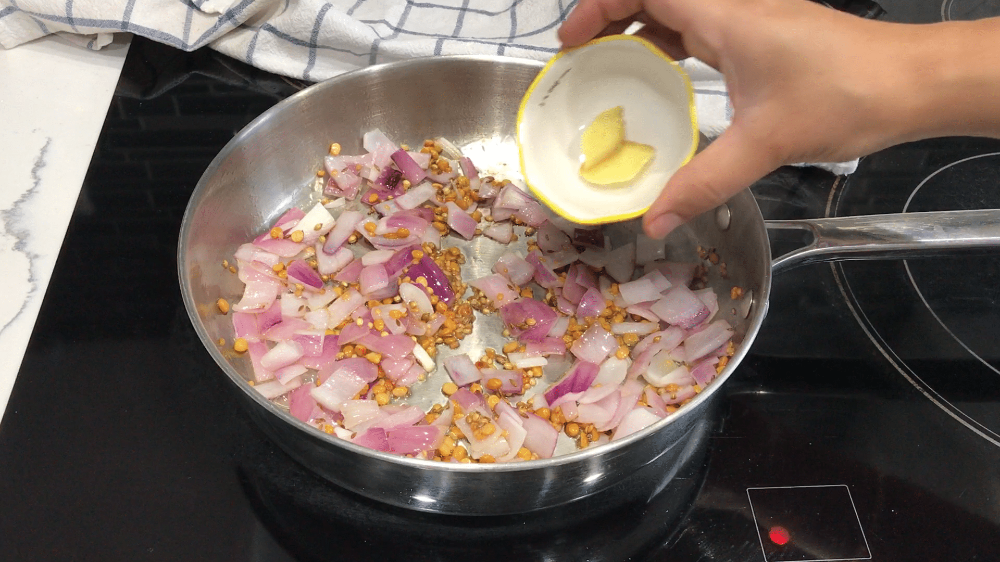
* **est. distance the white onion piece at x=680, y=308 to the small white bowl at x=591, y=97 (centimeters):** 10
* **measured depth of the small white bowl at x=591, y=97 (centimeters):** 41
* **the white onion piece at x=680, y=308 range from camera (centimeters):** 43
